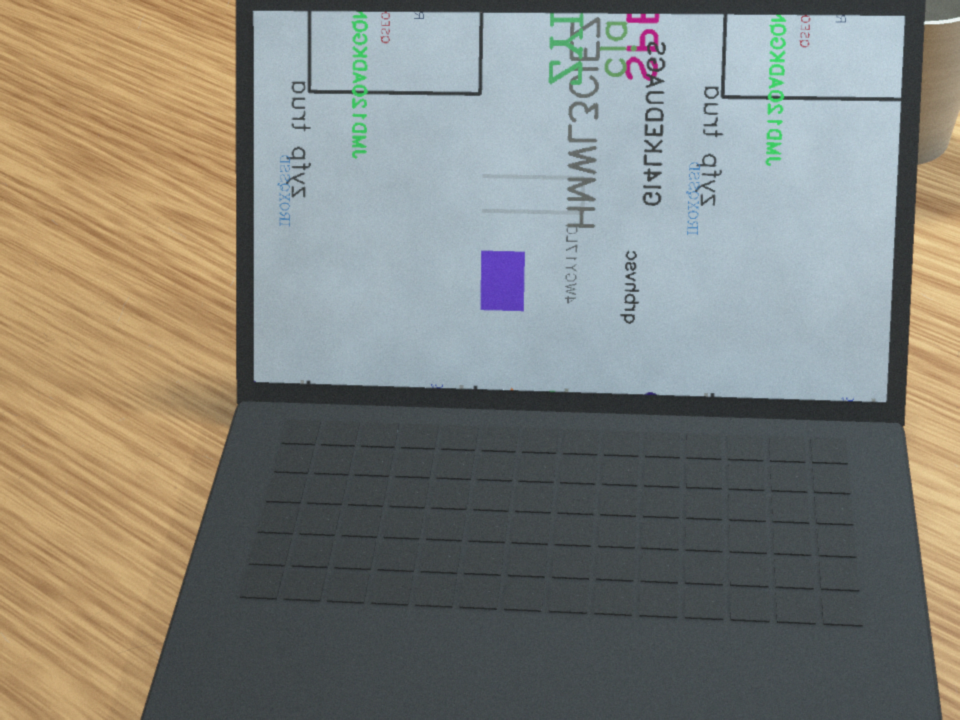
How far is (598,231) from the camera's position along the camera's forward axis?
2.568ft

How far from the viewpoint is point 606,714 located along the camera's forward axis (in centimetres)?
66.3

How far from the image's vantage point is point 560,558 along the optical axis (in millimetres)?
724

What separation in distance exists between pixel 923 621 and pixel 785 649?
6.0 cm

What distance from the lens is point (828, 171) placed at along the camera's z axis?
2.519 ft

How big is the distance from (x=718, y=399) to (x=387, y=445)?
0.517 ft

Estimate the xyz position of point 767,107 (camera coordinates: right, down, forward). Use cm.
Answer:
(13.2, -11.6, 76.7)

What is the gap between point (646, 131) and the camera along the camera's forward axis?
2.541 feet

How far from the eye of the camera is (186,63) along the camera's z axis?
1078mm

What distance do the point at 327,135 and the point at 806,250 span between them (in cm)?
23.1

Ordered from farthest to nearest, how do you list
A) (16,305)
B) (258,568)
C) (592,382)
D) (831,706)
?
(16,305), (592,382), (258,568), (831,706)

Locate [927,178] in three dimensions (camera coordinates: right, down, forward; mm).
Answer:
(253, -103, 944)

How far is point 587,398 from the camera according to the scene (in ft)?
2.604

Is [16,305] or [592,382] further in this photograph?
[16,305]

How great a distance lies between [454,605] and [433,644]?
0.073 feet

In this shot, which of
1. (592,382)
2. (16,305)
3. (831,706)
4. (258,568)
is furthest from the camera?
(16,305)

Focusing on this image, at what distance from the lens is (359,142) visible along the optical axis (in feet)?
2.591

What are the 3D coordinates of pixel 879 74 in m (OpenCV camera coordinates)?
(0.182, -0.130, 0.760)

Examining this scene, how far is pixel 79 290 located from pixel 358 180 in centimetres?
20.0

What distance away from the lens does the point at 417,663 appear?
0.686 m

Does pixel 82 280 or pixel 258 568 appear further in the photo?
pixel 82 280

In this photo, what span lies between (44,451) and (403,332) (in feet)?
0.605
